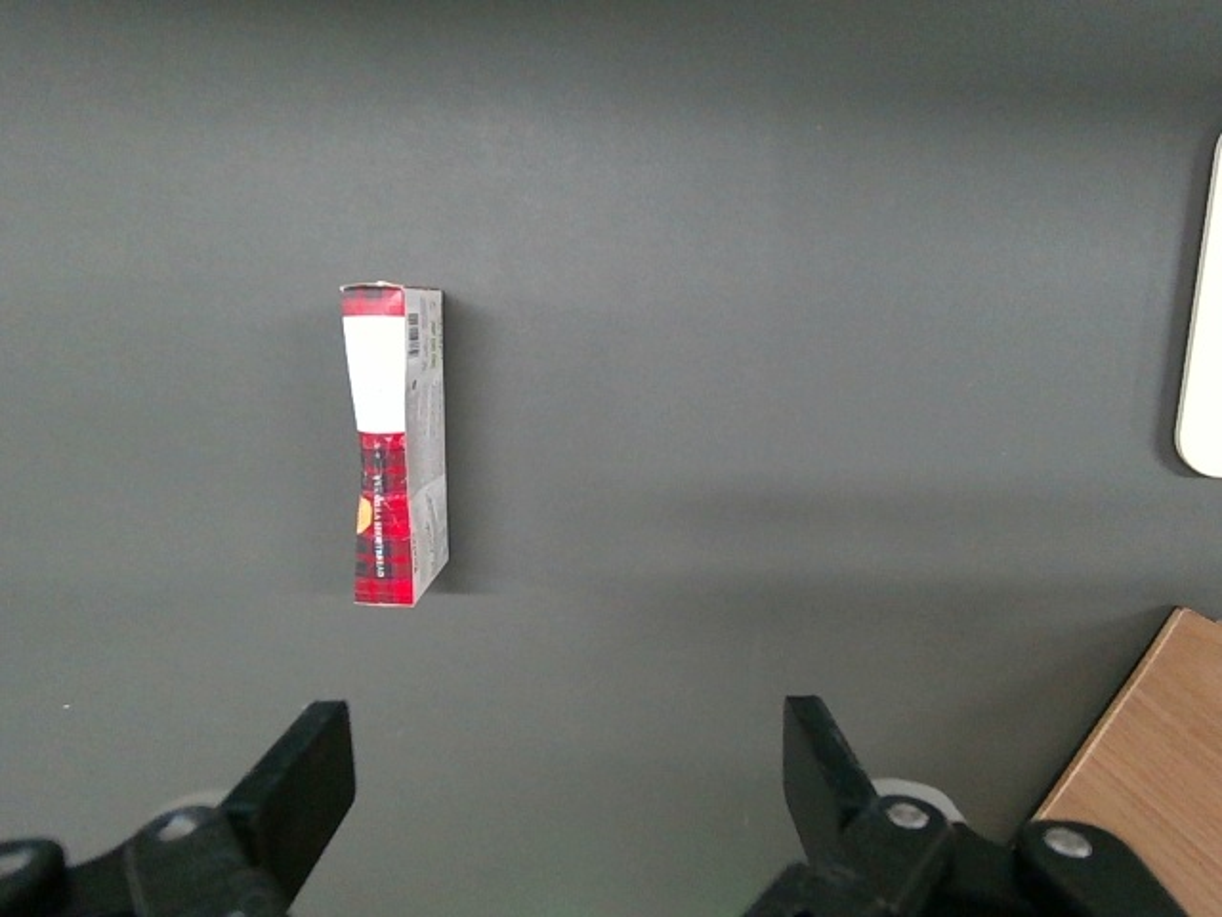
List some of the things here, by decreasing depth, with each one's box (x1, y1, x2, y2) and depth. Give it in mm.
- brown wooden board: [1037, 608, 1222, 917], 549 mm
- red plaid box: [342, 283, 449, 606], 441 mm

